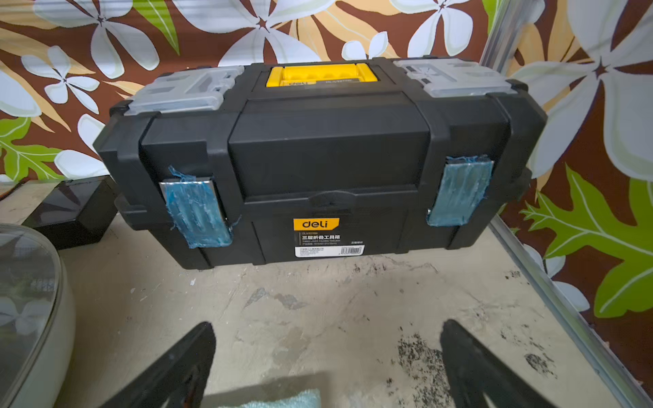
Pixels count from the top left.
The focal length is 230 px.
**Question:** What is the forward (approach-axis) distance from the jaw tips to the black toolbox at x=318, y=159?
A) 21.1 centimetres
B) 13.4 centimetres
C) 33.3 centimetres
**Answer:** B)

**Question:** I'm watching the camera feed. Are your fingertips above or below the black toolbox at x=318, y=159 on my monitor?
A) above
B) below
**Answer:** B)

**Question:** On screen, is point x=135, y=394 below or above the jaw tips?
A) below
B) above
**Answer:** A)

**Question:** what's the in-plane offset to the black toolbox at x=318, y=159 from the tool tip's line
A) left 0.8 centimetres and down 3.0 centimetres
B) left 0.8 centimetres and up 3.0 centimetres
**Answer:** B)

